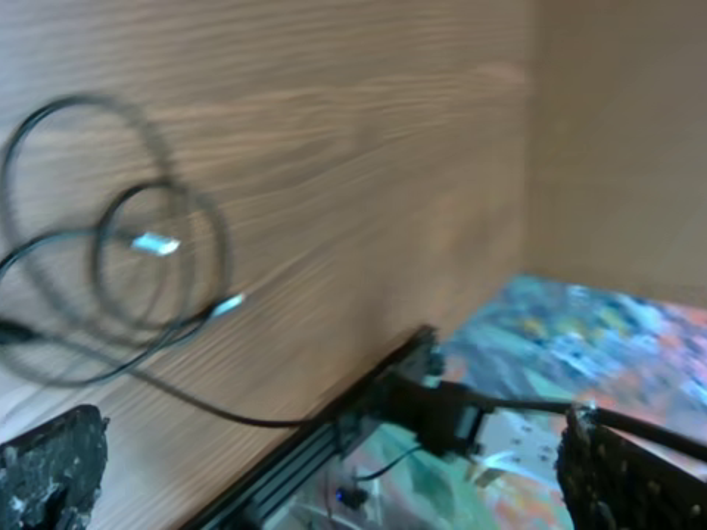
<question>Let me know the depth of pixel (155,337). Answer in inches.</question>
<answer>approx. 15.2in</answer>
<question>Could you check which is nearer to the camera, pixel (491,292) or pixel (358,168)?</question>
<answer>pixel (358,168)</answer>
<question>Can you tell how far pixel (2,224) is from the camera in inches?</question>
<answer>approx. 11.4in</answer>
